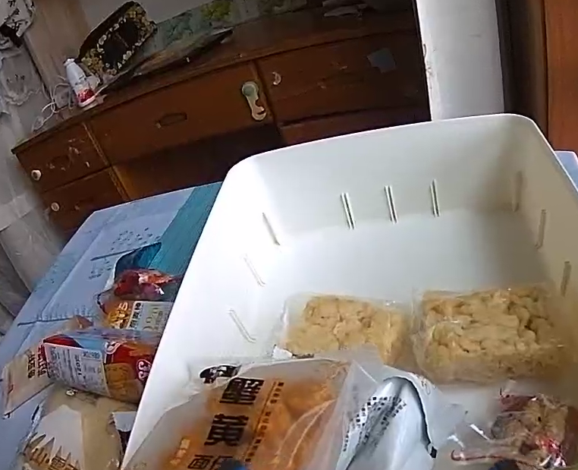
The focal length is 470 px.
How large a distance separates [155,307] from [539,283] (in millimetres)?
305

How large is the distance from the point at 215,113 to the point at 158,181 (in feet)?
1.35

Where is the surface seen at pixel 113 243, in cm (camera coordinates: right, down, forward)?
(-22.4, 0.1, 56.6)

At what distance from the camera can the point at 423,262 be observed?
1.163 feet

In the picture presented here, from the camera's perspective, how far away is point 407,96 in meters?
0.88

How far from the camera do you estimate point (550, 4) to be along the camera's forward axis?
0.46 m

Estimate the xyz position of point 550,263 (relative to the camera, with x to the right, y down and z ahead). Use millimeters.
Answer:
(188, 14, 299)

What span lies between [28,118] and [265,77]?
0.93 m

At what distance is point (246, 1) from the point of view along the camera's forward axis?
1.36 m

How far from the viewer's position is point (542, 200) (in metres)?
0.31

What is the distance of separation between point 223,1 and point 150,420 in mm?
1453

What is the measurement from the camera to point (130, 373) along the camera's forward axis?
28.6cm

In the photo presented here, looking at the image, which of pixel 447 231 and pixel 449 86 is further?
pixel 449 86

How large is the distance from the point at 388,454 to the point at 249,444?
6.7 centimetres

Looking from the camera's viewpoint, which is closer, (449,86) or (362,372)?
(362,372)

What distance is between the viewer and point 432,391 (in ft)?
0.73

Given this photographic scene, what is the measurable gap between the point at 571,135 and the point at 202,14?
48.96 inches

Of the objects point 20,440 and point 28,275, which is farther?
point 28,275

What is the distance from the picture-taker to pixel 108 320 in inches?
15.70

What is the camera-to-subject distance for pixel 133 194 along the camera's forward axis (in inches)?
50.55

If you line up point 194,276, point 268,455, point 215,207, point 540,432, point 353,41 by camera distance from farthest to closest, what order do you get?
point 353,41
point 215,207
point 194,276
point 540,432
point 268,455

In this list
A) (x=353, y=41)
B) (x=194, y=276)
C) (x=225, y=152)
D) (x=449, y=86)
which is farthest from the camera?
(x=225, y=152)

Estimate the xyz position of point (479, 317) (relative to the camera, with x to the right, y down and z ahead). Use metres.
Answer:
(0.113, 0.046, 0.257)
